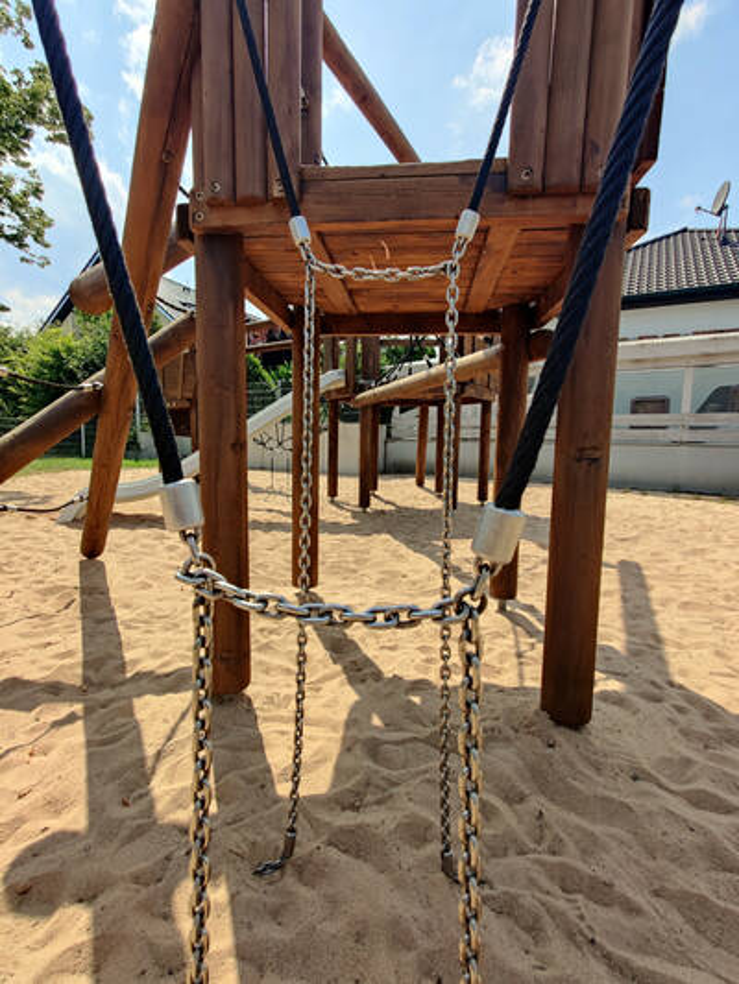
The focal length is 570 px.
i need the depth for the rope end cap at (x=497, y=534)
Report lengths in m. 0.63 meters.
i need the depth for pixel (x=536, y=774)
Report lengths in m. 1.16 meters.
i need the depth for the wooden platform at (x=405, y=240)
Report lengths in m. 1.44 meters.
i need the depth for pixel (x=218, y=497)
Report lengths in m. 1.36 meters.
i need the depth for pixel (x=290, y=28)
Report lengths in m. 1.22 meters.
